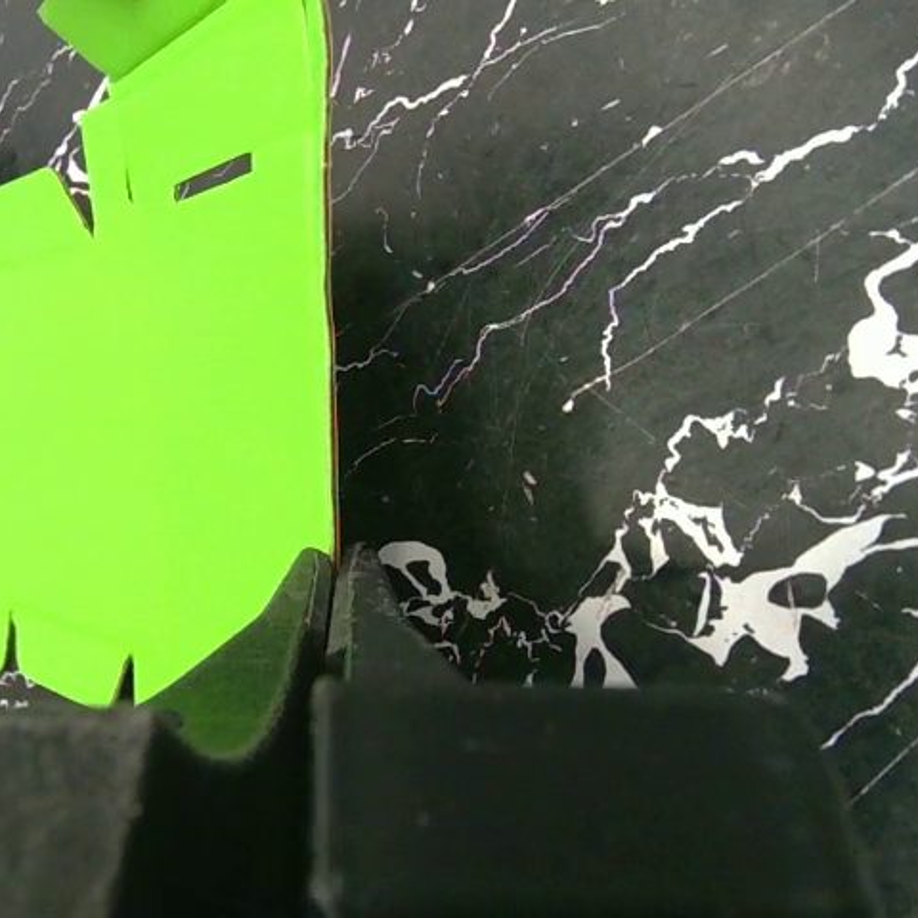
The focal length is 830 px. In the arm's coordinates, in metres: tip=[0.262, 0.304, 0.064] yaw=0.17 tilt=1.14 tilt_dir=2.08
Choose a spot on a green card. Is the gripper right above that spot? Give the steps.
Green card: pixel (138, 345)
Going straight down, the gripper lands at: (470, 571)
Gap right in the picture ≈ -0.069 m
Gap up in the picture ≈ 0.057 m
Picture right, in the arm's axes = (cos(yaw), sin(yaw)) = (cos(0.17), sin(0.17)) = (0.986, 0.169)
Picture up, in the arm's axes = (-sin(yaw), cos(yaw)) = (-0.169, 0.986)
Move = gap right * picture right + gap up * picture up = -0.069 * (0.986, 0.169) + 0.057 * (-0.169, 0.986) = (-0.078, 0.045) m
Goal = tip + move = (0.262, 0.304) + (-0.078, 0.045) = (0.184, 0.349) m
Distance to move = sqrt((-0.078)^2 + 0.045^2) = 0.090 m
Lined up (within 0.02 m)? 0.090 >= 0.02, so no
